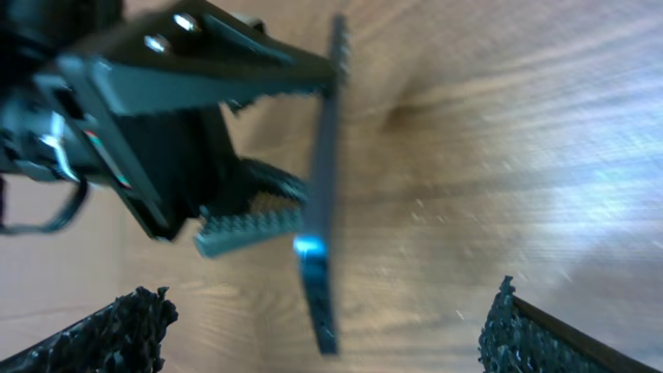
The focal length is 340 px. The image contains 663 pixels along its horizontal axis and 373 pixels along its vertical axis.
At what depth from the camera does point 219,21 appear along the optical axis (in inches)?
5.46

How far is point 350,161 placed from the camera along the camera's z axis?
30.0 cm

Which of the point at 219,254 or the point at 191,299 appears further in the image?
the point at 191,299

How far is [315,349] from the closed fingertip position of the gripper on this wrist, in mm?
249

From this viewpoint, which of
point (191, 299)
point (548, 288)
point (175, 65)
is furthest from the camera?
point (191, 299)

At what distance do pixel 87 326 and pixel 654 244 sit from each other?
0.230m

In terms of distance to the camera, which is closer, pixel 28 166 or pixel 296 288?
pixel 28 166

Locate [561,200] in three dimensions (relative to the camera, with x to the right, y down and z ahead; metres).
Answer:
(0.133, 0.009, 0.190)

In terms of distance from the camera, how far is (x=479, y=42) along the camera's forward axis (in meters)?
0.229

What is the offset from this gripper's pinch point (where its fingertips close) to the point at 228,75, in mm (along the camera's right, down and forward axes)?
(-35, -73, 22)

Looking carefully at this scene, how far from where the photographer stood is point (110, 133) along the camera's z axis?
0.128m

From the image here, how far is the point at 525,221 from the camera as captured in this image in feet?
0.662

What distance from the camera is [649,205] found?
0.542 ft

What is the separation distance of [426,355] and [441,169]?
0.134 meters

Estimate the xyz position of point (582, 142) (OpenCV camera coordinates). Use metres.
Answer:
(0.142, -0.024, 0.185)

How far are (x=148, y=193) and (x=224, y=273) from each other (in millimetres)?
305

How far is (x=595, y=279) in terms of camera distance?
17.7 centimetres

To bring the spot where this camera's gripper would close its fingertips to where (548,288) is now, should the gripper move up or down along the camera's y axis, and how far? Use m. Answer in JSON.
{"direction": "down", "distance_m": 0.025}

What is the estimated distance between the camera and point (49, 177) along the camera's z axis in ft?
0.555

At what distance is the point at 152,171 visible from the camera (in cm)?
14.7

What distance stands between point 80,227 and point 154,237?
64.8 cm

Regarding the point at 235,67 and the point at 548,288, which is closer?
the point at 235,67

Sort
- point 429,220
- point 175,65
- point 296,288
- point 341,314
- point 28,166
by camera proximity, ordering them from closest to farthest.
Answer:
point 175,65 → point 28,166 → point 429,220 → point 341,314 → point 296,288

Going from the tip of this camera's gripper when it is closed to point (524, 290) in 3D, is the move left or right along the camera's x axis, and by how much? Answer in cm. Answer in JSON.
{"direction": "right", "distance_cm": 11.8}

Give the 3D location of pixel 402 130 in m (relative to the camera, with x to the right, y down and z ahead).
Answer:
(0.058, -0.043, 0.266)

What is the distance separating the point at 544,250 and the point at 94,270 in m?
0.791

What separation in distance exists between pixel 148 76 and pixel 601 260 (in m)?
0.228
